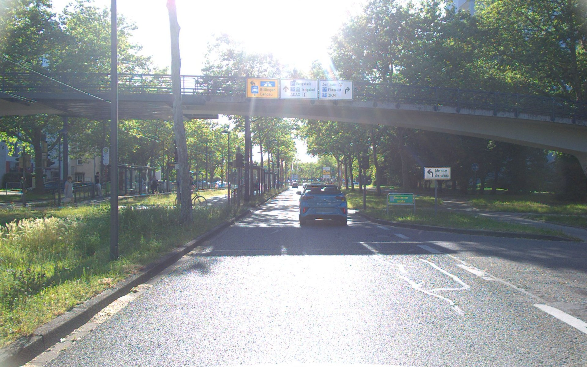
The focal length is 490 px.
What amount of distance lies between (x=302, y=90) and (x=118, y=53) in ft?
57.3

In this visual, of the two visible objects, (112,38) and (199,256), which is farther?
(199,256)

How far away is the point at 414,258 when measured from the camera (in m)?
9.75

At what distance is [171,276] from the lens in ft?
26.4

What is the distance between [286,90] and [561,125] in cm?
1631

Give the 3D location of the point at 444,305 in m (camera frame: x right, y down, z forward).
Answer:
(1.82, 1.48, 6.16)

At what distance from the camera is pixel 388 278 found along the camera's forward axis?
7.80 meters

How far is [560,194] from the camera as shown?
3551 centimetres

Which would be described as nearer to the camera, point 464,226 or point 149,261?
point 149,261

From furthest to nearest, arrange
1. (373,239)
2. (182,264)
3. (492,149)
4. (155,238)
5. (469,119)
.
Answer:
(492,149), (469,119), (373,239), (155,238), (182,264)

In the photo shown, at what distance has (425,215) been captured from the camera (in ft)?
66.9

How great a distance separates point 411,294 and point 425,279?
3.76ft

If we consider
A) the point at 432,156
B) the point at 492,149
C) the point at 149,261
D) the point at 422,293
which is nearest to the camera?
the point at 422,293

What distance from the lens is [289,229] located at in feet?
53.3

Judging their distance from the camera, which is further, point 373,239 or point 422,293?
point 373,239

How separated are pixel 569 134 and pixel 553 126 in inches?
42.5

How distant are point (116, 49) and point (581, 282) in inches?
332

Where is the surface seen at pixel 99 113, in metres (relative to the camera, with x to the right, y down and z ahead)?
(-11.05, -3.54, 27.44)

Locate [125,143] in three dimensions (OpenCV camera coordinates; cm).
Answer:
(-2286, -469, 6530)

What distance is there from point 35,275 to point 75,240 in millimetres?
4366

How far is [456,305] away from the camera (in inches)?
244

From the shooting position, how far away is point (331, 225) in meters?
17.6

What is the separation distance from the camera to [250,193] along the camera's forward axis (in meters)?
38.9
